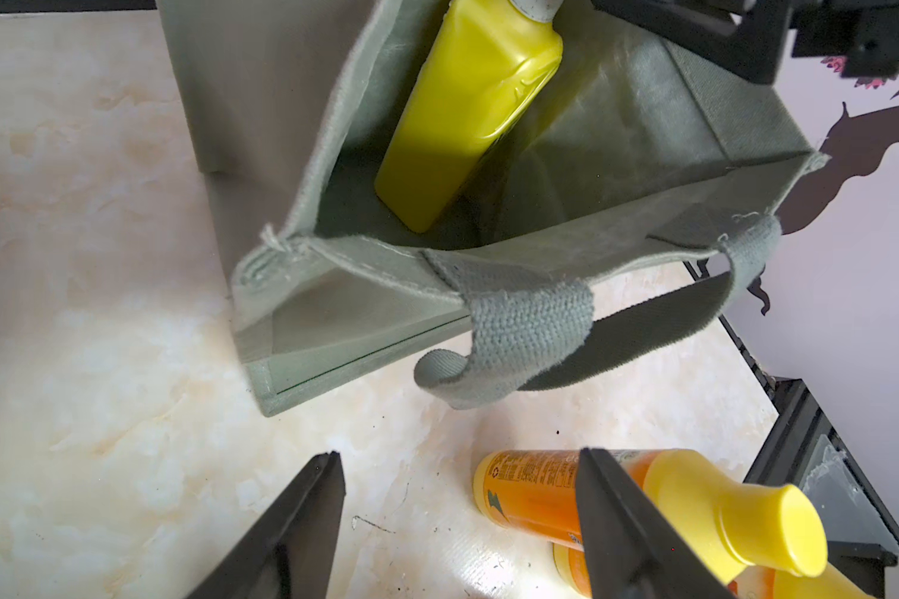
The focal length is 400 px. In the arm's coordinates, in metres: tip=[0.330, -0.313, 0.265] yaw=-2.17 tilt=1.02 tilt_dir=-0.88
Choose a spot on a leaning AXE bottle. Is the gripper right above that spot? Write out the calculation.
Leaning AXE bottle: pixel (467, 94)
Where the gripper would land: (318, 479)
Offset right in the picture ≈ 0.040 m
Offset up in the picture ≈ 0.209 m
Picture right, in the arm's axes = (cos(yaw), sin(yaw)) = (cos(-2.17), sin(-2.17)) = (-0.564, -0.826)
Picture up, in the arm's axes = (-sin(yaw), cos(yaw)) = (0.826, -0.564)
Move = offset right × picture right + offset up × picture up = 0.040 × (-0.564, -0.826) + 0.209 × (0.826, -0.564) = (0.150, -0.151) m
Target = tip + move = (0.330, -0.313) + (0.150, -0.151) = (0.480, -0.464) m
Distance to move = √(0.150² + (-0.151)²) = 0.213 m
Lined up (within 0.02 m)? 0.213 ≥ 0.02, so no
